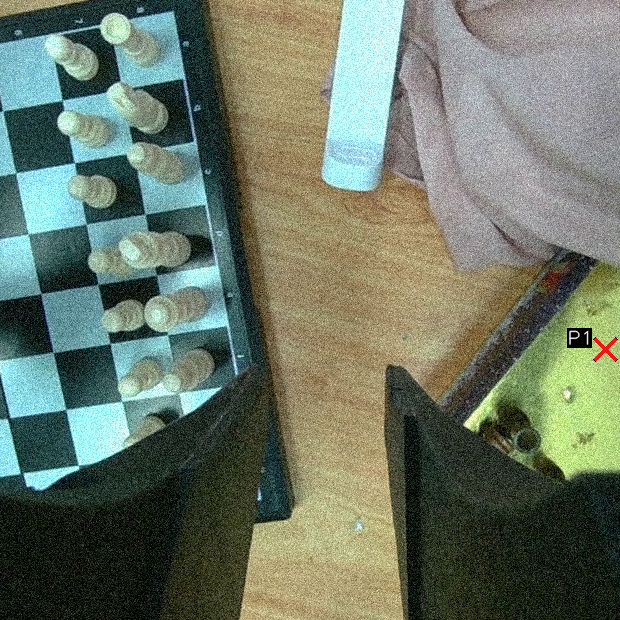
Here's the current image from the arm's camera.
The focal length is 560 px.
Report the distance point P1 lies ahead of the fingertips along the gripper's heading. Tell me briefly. Approx. 9.5cm.
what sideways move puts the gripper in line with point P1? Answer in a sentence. That's 14.5cm right.
